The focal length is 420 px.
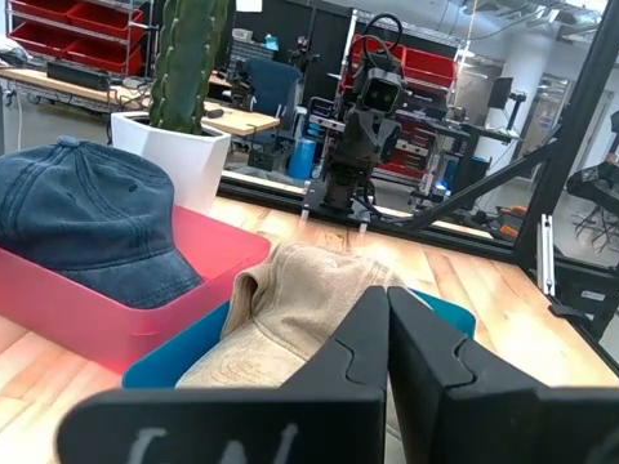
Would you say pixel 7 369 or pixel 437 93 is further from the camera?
pixel 437 93

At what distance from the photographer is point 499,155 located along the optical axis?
447.0 cm

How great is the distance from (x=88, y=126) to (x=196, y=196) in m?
3.892

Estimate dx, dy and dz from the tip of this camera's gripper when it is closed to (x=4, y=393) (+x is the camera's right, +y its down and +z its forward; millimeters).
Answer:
(-224, 89, 189)

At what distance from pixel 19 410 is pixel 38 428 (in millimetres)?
21

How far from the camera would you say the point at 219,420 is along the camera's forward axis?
35 mm

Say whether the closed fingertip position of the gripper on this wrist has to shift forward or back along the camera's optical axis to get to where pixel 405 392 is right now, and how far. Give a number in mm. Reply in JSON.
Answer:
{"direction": "back", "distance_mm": 26}

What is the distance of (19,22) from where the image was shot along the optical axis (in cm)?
552.7

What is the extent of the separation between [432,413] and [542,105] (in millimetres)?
5245

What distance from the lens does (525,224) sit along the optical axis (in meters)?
0.746

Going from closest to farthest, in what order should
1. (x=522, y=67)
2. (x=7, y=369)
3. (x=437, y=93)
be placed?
1. (x=7, y=369)
2. (x=522, y=67)
3. (x=437, y=93)

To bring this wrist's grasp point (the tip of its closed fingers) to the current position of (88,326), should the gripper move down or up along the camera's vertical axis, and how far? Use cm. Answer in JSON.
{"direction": "down", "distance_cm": 5.0}

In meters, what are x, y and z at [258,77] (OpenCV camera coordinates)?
(-0.521, -1.610, 4.439)

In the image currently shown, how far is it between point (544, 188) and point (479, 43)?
4.807m

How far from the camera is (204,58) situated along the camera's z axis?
52.2 cm

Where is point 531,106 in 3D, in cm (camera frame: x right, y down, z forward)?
(250.1, -141.7, 446.9)

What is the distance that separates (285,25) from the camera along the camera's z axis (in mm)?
5454

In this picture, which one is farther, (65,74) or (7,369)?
(65,74)

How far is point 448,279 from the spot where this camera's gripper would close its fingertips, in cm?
57.1

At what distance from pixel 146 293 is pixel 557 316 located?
1.845 ft

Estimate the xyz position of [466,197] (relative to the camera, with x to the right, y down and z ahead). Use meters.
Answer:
(0.286, -0.062, 0.738)

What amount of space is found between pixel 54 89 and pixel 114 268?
86.58 inches

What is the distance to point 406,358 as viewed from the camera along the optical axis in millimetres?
79

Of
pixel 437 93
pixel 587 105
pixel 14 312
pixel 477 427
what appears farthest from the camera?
pixel 437 93

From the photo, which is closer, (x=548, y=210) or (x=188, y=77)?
(x=188, y=77)

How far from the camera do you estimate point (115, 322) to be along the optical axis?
0.309m

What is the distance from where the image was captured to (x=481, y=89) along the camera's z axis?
4743 mm
